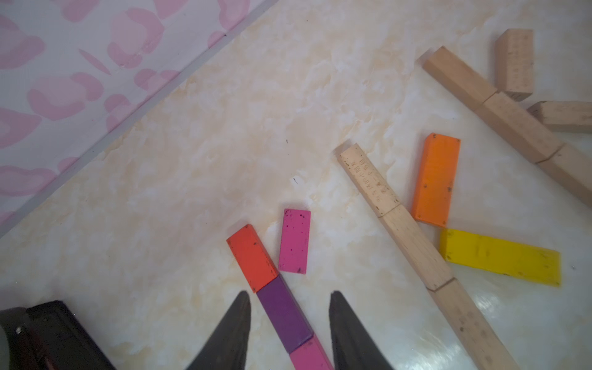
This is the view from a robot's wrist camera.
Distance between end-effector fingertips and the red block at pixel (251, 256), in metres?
About 0.134 m from the red block at pixel (251, 256).
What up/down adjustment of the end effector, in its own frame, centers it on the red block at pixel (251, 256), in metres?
The up/down offset of the red block at pixel (251, 256) from the tool axis, in the end effector's frame, is 0.077 m down.
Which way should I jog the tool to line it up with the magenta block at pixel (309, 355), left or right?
I'm going with right.
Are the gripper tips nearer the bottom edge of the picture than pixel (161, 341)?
No.
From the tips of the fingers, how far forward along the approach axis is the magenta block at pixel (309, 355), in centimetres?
4.4 cm ahead.
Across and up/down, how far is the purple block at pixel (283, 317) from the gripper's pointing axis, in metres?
In the end effector's frame, pointing the fingers straight at the purple block at pixel (283, 317) calls for a shift of 0.006 m left and 0.115 m down.
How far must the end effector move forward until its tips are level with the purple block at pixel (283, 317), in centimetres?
The purple block at pixel (283, 317) is 6.5 cm ahead.
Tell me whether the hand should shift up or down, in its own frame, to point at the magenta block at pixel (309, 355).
To aim directly at the magenta block at pixel (309, 355), the end effector must shift, in its own frame, down.
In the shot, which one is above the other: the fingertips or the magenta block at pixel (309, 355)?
The fingertips appear above the magenta block at pixel (309, 355) in the shot.
